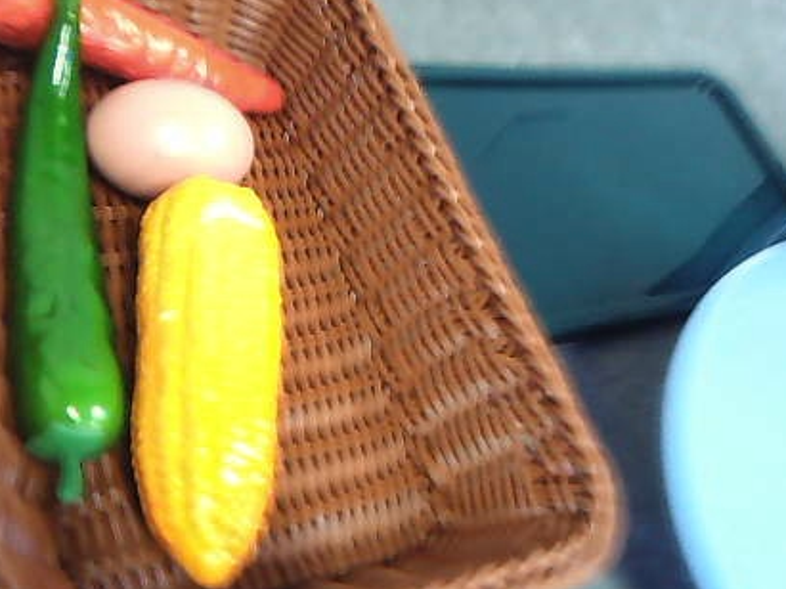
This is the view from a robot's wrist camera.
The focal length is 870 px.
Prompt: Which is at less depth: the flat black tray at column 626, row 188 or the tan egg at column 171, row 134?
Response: tan egg

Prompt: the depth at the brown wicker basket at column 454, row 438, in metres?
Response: 0.326

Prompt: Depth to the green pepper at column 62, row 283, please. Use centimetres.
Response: 27.5

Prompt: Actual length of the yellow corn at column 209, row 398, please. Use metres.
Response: 0.133

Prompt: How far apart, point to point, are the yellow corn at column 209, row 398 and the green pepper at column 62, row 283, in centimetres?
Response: 6.4

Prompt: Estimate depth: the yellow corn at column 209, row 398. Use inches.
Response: 10.2

